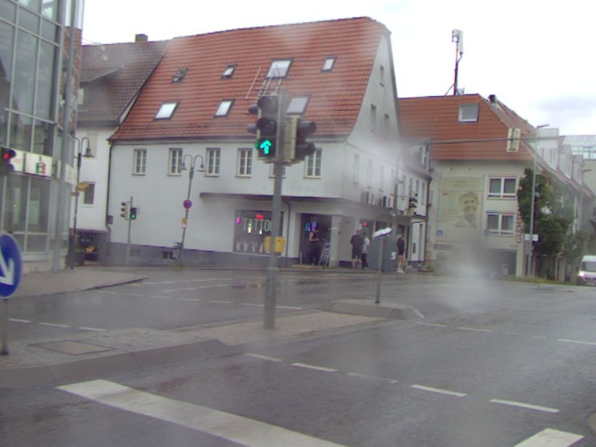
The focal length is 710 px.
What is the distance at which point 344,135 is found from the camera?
32.7m

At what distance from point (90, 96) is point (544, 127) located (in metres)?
23.1

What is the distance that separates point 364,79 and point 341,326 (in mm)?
26950

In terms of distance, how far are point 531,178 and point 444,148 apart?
7.29 metres

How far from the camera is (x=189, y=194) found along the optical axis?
3510 cm

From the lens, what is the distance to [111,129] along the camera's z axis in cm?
3696

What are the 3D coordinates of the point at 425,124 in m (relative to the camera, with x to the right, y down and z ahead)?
(10.39, -7.88, 61.32)

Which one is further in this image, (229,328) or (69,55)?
(69,55)

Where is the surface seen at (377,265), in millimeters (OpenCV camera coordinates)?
(1282, 676, 12225)

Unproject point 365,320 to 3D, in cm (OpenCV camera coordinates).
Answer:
(94, 133, 1051)

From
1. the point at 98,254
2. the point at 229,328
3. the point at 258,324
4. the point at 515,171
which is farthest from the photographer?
the point at 515,171

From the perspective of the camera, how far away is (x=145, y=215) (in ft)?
118

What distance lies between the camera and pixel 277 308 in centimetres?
1129

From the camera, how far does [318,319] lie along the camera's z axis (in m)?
10.3

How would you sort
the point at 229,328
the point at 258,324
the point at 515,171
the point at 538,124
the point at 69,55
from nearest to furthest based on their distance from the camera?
the point at 229,328, the point at 258,324, the point at 69,55, the point at 538,124, the point at 515,171

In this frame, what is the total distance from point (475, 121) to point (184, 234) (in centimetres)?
3244

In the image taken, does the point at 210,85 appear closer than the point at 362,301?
No

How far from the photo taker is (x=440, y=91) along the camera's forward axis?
201 feet

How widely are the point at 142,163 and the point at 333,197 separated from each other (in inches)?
411

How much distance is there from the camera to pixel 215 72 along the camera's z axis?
124 feet

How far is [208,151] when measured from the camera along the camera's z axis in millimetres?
35106

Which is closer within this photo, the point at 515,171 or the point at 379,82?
the point at 379,82

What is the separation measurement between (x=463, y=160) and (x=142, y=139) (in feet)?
106
